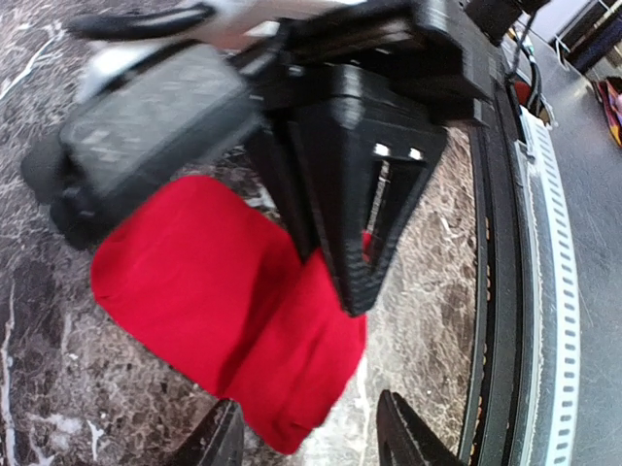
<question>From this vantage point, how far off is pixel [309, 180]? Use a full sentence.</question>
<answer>The range from the camera to pixel [309, 180] is 10.0 centimetres.</answer>
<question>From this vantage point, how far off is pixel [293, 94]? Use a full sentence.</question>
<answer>The range from the camera to pixel [293, 94] is 9.0 centimetres.</answer>
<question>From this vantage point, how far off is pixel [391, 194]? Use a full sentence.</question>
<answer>The range from the camera to pixel [391, 194] is 12.5 centimetres.</answer>
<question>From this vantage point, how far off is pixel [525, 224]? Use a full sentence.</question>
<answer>The range from the camera to pixel [525, 224] is 22.0 centimetres.</answer>
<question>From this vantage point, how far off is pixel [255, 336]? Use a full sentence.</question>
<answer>The range from the camera to pixel [255, 336] is 13.5 centimetres.</answer>
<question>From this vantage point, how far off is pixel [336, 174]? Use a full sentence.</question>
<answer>The range from the camera to pixel [336, 174] is 9.1 centimetres.</answer>
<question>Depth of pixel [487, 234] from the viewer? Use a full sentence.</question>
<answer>The range from the camera to pixel [487, 234] is 20.4 centimetres.</answer>
